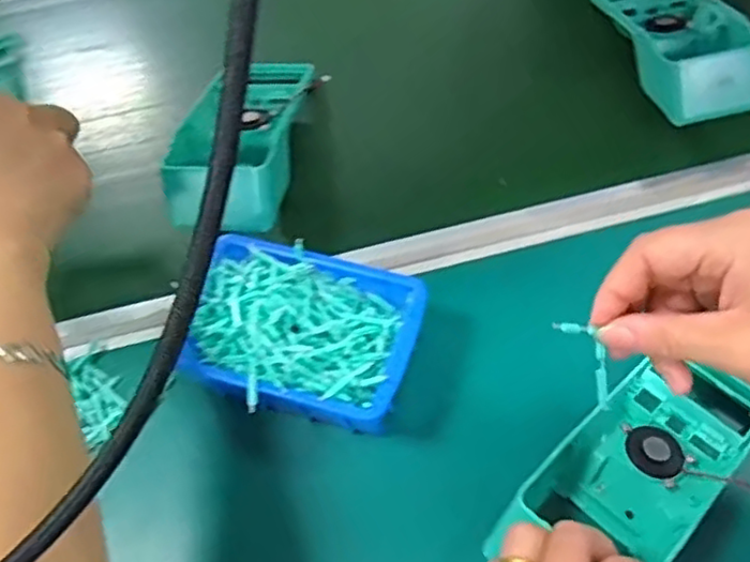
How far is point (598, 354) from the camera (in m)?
0.332
